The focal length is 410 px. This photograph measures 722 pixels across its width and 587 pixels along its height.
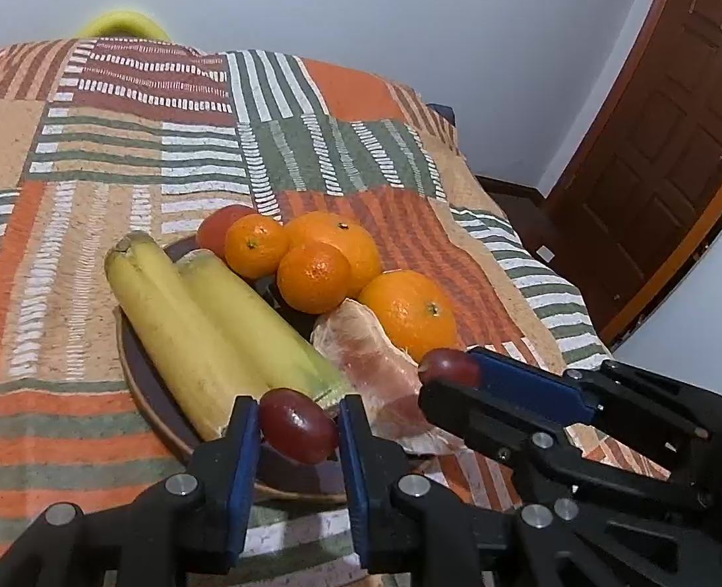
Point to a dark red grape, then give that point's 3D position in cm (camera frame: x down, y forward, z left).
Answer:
(298, 423), at (3.8, 11.3, 1.8)

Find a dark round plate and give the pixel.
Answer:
[144,388]

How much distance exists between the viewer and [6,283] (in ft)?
0.541

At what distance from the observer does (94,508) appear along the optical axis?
12.2cm

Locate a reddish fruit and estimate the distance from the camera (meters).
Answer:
(216,227), 0.219 meters

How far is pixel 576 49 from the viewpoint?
146.2cm

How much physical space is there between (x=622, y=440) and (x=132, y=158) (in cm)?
38.6

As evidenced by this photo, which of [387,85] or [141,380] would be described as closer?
[141,380]

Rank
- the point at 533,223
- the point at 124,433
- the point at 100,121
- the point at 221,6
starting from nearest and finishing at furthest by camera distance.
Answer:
the point at 124,433 → the point at 100,121 → the point at 221,6 → the point at 533,223

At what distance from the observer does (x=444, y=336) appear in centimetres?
21.7

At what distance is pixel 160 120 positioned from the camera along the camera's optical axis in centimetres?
34.1

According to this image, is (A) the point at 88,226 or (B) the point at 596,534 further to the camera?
(A) the point at 88,226

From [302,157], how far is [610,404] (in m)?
0.328

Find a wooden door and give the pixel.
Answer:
[698, 143]

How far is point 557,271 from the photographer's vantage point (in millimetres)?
1720

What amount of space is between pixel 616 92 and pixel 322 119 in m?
1.958

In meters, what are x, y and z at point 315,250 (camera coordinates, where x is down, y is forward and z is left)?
(-0.021, 0.200, 0.022)

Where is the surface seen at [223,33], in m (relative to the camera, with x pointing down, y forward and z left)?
(-0.789, 0.984, 0.380)

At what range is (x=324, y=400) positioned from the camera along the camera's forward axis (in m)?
0.167

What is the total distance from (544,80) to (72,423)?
2.025 meters

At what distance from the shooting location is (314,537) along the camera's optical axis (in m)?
0.158
